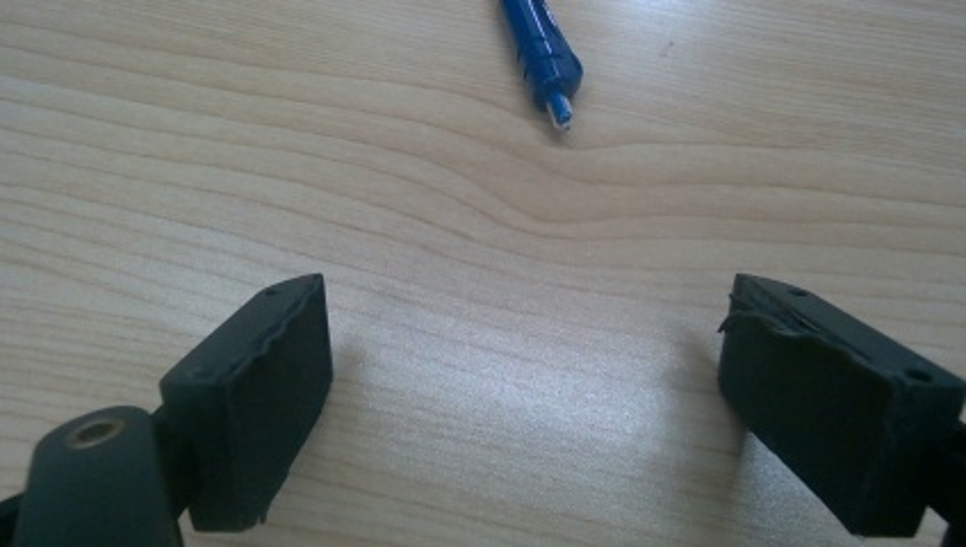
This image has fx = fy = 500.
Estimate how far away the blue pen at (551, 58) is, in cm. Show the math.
True size ≈ 1.5 cm
Edges: (520, 69), (572, 52)
Apparent size = √((572 − 520)² + (69 − 52)²) = 55 px
Distance = focal length × true size ÷ apparent size = 500 × 1.5 ÷ 55 = 13.6 cm
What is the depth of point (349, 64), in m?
0.15
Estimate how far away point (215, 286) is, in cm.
11.2
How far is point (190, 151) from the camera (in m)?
0.13
